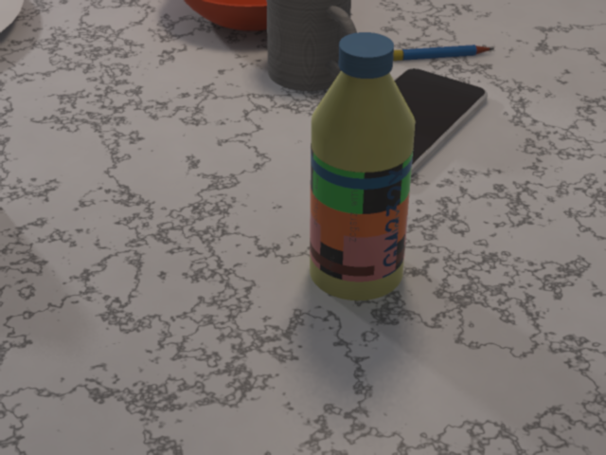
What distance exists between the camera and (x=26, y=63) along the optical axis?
893 mm

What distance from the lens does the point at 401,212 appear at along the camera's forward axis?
0.63 metres

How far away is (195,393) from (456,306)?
0.559 feet

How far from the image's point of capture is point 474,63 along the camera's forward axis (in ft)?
2.95

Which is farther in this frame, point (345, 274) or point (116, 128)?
point (116, 128)

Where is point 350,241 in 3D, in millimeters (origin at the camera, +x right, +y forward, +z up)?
(28, 625, -8)

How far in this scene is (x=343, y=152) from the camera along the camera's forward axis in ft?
1.94

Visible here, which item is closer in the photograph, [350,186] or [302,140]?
[350,186]

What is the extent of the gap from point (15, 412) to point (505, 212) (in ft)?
1.14

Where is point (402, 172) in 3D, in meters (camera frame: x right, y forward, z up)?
(0.057, 0.608, 0.031)

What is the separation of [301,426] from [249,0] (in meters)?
0.53

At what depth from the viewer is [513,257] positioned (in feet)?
2.25

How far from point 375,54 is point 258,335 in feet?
0.58

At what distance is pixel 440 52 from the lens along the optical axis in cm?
90.0

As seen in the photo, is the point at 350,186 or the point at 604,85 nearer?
the point at 350,186

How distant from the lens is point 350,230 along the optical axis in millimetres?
620

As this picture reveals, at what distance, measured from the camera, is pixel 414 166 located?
0.76 m
